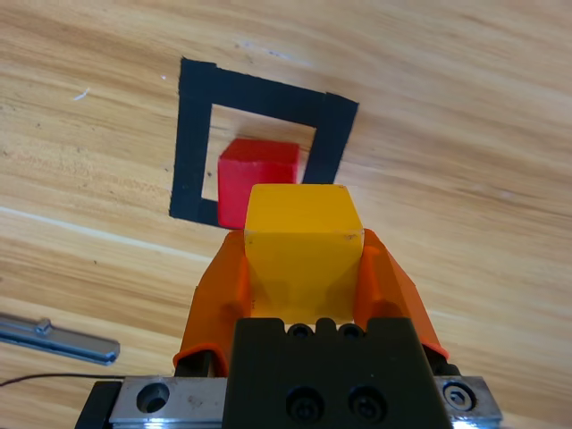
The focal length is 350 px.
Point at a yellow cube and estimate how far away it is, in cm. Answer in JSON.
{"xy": [301, 245], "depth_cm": 12.1}
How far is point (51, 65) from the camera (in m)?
0.201
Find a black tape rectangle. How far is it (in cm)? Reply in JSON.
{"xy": [191, 142], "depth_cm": 21.6}
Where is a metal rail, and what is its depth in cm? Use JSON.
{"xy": [54, 337], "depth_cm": 30.0}
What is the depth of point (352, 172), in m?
0.216
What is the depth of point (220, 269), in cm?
11.6
